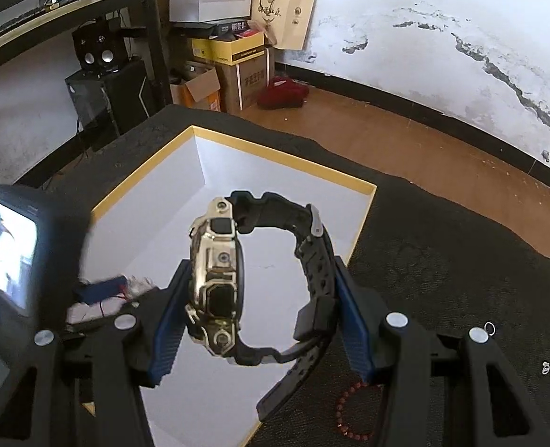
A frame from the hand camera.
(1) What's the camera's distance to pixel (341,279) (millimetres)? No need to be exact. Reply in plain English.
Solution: The distance from the camera to pixel (341,279) is 102 millimetres.
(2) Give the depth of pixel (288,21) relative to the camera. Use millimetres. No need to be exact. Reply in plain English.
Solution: The range from the camera to pixel (288,21) is 1197 millimetres.
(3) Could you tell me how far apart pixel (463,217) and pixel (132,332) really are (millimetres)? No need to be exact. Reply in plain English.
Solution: distance from pixel (463,217) to pixel (132,332) is roughly 469 millimetres
